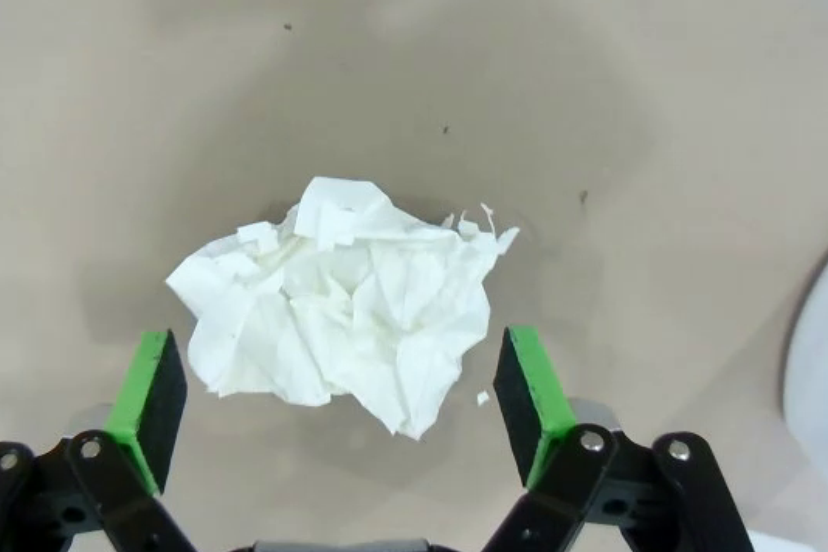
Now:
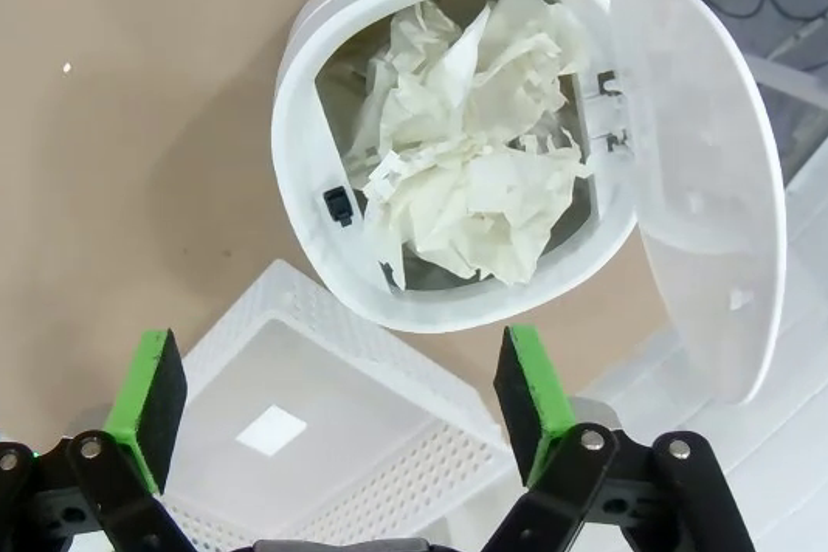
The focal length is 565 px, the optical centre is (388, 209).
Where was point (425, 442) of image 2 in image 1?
out of view
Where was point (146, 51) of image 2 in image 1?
[625, 356]
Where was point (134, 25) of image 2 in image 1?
[613, 324]
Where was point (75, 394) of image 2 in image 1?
out of view
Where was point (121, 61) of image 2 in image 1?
[583, 375]
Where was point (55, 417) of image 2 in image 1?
out of view
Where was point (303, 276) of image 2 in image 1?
hidden
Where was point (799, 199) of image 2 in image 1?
out of view
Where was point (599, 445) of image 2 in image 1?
on the gripper
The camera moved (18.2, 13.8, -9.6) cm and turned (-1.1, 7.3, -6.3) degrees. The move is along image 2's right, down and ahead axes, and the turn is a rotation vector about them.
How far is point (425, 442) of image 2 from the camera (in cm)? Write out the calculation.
Match in image 1: out of view, so can't triangulate
Estimated depth ≈ 41.6 cm
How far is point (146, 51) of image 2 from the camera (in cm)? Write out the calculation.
Match in image 1: (625, 356)
Lens distortion: too large to triangulate
Estimated depth ≈ 27.9 cm
